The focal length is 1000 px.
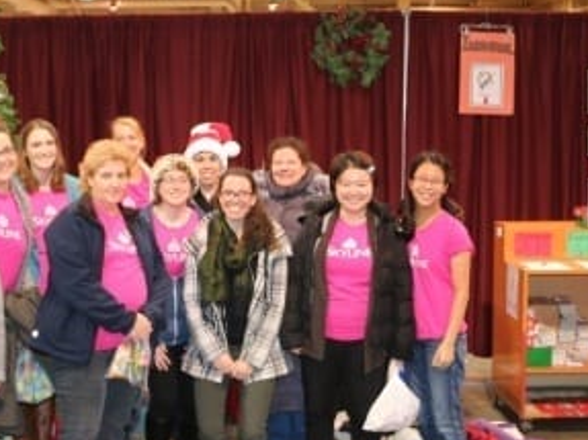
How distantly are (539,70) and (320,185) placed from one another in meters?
2.33

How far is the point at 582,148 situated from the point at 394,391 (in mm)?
2949

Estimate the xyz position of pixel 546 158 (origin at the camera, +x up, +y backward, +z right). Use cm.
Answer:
(39, -646, 156)

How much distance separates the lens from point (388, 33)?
6178 millimetres

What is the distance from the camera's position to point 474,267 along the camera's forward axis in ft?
21.1

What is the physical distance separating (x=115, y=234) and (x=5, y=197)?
0.64m

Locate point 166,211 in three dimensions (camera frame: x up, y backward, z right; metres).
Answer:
(0.03, -4.13, -0.52)

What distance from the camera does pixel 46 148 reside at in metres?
4.25

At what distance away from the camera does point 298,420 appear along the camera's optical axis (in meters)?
4.76

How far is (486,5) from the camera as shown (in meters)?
17.5

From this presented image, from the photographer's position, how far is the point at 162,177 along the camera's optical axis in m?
4.02

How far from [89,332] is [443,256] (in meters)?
1.51

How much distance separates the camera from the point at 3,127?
13.6ft

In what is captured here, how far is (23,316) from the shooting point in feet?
13.0

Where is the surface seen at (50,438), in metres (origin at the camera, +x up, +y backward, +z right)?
(-1.02, -4.63, -1.13)

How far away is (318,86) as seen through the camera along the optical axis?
6295 mm

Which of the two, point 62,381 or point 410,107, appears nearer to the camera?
point 62,381

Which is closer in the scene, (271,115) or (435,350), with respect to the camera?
(435,350)

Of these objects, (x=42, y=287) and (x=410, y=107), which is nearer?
(x=42, y=287)

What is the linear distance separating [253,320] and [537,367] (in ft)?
7.09

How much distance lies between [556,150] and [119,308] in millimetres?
3729
